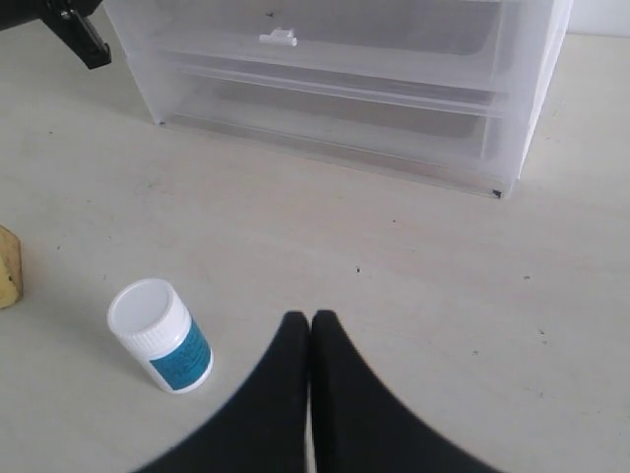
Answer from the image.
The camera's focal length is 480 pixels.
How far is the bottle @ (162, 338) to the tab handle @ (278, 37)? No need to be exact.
It comes to 9 in.
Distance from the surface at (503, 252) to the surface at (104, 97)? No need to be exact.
Estimated: 18 in.
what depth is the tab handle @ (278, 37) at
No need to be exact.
About 15 in.
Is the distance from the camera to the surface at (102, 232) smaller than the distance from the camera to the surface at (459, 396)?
No
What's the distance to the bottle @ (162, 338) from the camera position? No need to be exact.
Maybe 10 in.
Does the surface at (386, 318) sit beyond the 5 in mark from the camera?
Yes
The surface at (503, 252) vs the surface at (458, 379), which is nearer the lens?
It looks like the surface at (458, 379) is nearer.
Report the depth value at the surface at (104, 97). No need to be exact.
22 in or so.
